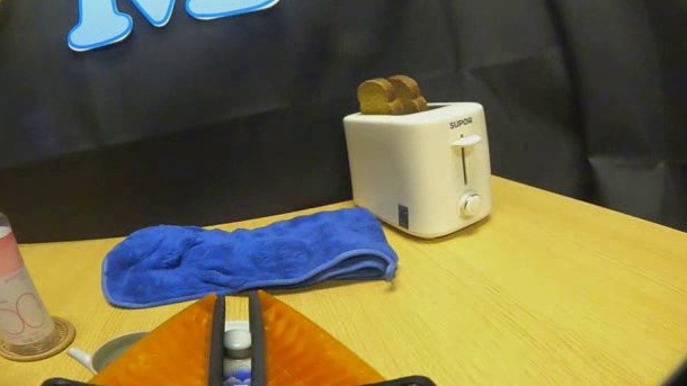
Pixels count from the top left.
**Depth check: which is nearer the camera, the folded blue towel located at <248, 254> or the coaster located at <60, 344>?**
For the folded blue towel located at <248, 254> versus the coaster located at <60, 344>, closer to the camera is the coaster.

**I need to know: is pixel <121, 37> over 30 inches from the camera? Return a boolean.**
False

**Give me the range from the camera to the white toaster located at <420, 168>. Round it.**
Along the camera's viewing axis, the white toaster located at <420, 168> is 38 centimetres out.

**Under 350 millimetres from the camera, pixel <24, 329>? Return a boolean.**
True

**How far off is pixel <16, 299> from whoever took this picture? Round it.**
The z-distance from the camera to pixel <16, 299> is 18 centimetres.

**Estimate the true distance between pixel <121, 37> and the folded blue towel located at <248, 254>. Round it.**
The actual distance between pixel <121, 37> and the folded blue towel located at <248, 254> is close to 41 centimetres.

